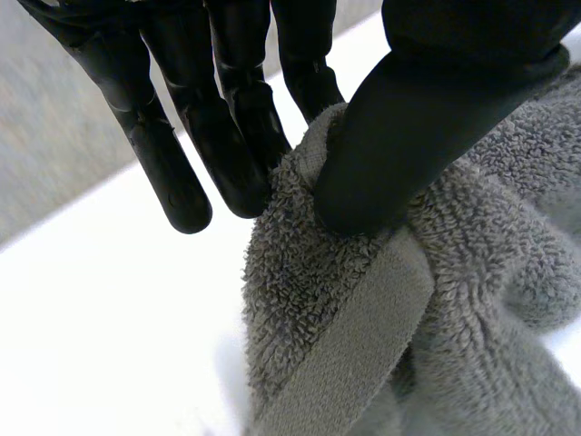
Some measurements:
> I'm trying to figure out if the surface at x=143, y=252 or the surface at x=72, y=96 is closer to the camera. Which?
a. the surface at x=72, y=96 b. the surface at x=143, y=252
b.
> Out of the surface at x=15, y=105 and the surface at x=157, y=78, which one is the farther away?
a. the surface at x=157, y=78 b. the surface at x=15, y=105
a.
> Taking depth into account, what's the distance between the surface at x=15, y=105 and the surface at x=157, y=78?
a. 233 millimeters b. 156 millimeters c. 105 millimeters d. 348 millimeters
a.
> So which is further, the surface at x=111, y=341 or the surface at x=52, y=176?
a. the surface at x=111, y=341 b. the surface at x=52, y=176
b.
